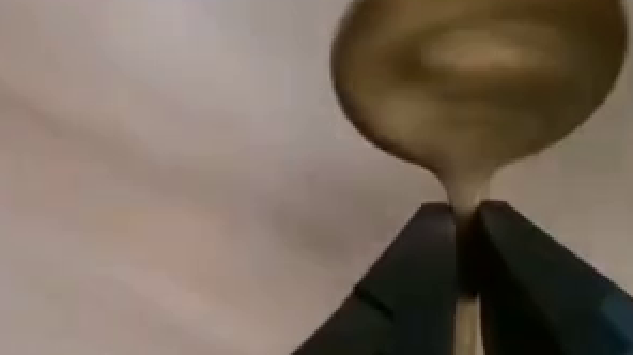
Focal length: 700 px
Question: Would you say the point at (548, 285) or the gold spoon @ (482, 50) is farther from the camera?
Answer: the gold spoon @ (482, 50)

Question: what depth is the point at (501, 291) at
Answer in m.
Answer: 0.082 metres

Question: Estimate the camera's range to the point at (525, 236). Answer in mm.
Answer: 89 millimetres

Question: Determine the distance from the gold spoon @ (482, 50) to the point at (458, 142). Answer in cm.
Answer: 1.4 centimetres

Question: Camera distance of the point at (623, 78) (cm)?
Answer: 11.5 centimetres

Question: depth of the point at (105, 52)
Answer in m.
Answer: 0.147 metres

